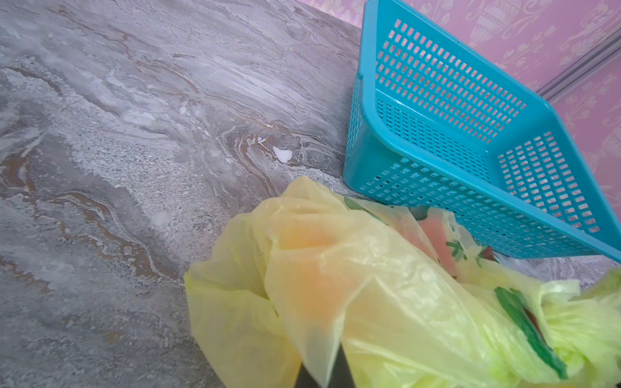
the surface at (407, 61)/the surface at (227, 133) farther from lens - The surface at (407, 61)
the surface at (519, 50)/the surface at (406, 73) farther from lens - The surface at (519, 50)
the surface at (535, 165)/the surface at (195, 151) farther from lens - The surface at (535, 165)
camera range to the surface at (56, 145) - 205 mm
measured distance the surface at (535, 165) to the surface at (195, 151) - 472 mm
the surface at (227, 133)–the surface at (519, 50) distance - 720 mm
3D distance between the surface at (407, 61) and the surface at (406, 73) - 16 mm
